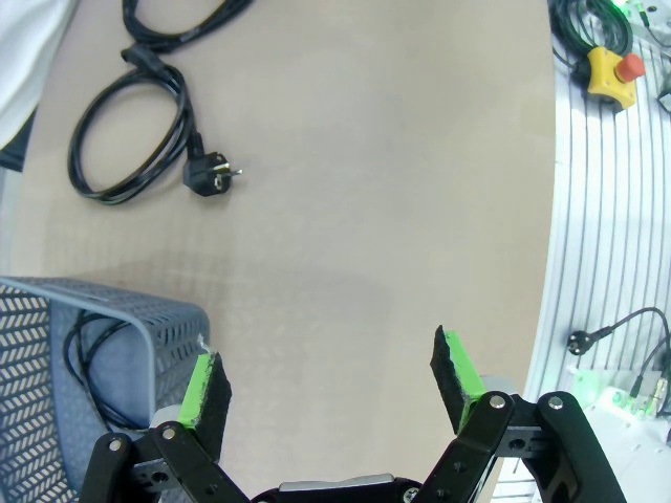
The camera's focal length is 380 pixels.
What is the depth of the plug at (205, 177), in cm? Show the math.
Actual size ≈ 3.8 cm
Edges: (195, 191), (222, 156)
Size in pixels = √((222 - 195)² + (191 - 156)²) = 44 px
Depth = focal length × actual size / size in pixels = 380 × 3.8 / 44 = 32.8 cm
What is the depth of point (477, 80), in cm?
32.8
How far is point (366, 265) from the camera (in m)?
0.33
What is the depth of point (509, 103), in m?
0.33
